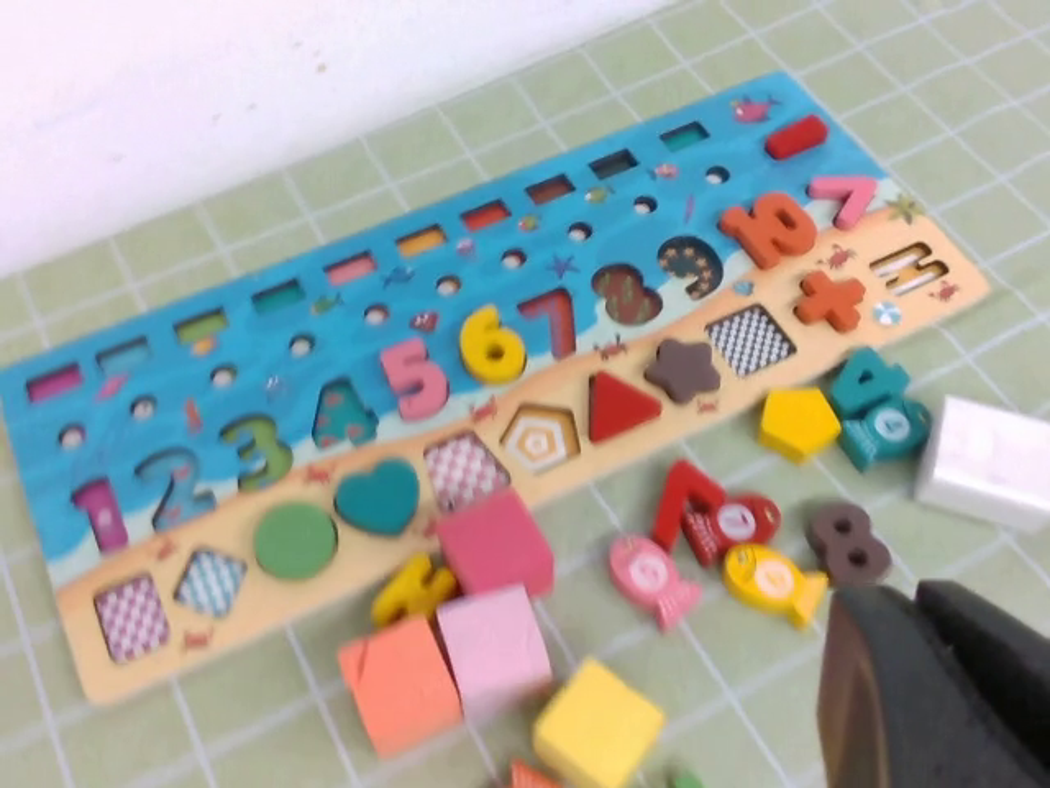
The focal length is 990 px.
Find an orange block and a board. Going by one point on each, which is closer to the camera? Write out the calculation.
Orange block: at (396, 672), depth ≈ 36.5 cm
Board: at (235, 455), depth ≈ 44.4 cm
Comparison: 36.5 < 44.4
Closer: orange block
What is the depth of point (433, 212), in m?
0.519
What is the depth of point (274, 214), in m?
0.524
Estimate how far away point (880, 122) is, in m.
0.555
